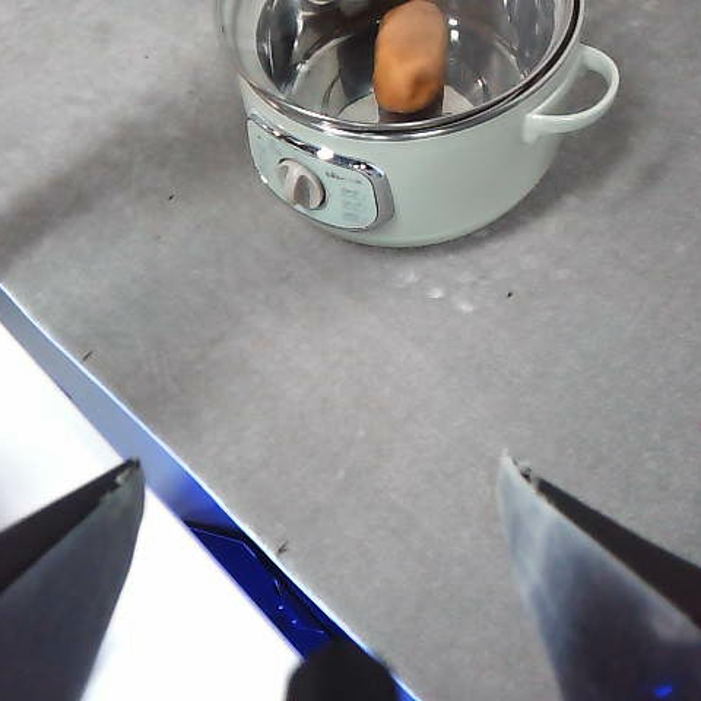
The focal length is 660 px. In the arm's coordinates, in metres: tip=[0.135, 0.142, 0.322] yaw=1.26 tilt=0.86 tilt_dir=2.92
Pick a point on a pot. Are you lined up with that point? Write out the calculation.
Pot: pixel (438, 192)
Where the gripper would land if lowered straight down: (375, 624)
Error right in the image ≈ 0.050 m
Error up in the image ≈ 0.259 m
Image right, in the arm's axes = (cos(yaw), sin(yaw)) = (cos(1.26), sin(1.26)) = (0.306, 0.952)
Image up, in the arm's axes = (-sin(yaw), cos(yaw)) = (-0.952, 0.306)
Move = error right × image right + error up × image up = 0.050 × (0.306, 0.952) + 0.259 × (-0.952, 0.306) = (-0.231, 0.127) m
New position = tip + move = (0.135, 0.142) + (-0.231, 0.127) = (-0.096, 0.269) m
Length of the move = √((-0.231)² + 0.127²) = 0.264 m
Lined up (within 0.02 m)? 0.264 ≥ 0.02, so no
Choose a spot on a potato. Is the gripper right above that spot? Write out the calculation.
Potato: pixel (412, 56)
Where the gripper would land if lowered straight down: (375, 624)
Error right in the image ≈ 0.037 m
Error up in the image ≈ 0.365 m
Image right, in the arm's axes = (cos(yaw), sin(yaw)) = (cos(1.26), sin(1.26)) = (0.306, 0.952)
Image up, in the arm's axes = (-sin(yaw), cos(yaw)) = (-0.952, 0.306)
Move = error right × image right + error up × image up = 0.037 × (0.306, 0.952) + 0.365 × (-0.952, 0.306) = (-0.336, 0.147) m
New position = tip + move = (0.135, 0.142) + (-0.336, 0.147) = (-0.201, 0.289) m
Length of the move = √((-0.336)² + 0.147²) = 0.367 m
Lined up (within 0.02 m)? 0.367 ≥ 0.02, so no
